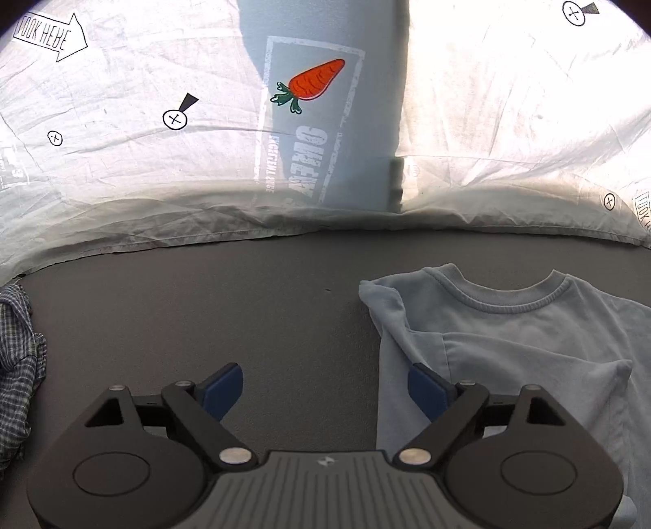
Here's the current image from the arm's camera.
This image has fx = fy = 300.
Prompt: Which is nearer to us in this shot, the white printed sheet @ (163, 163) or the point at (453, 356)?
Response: the point at (453, 356)

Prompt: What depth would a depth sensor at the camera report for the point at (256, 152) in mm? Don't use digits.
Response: two hundred seventy-six millimetres

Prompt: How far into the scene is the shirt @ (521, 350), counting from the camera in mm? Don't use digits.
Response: two hundred ten millimetres

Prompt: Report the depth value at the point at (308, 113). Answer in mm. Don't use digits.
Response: two hundred thirty-six millimetres

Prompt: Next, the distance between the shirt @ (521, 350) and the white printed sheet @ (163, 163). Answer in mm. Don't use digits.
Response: four hundred four millimetres

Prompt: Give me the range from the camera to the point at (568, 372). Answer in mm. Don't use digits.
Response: one hundred ninety-three millimetres

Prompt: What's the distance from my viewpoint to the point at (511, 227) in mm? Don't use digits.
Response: three hundred three millimetres

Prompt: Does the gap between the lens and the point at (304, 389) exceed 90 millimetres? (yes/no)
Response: yes

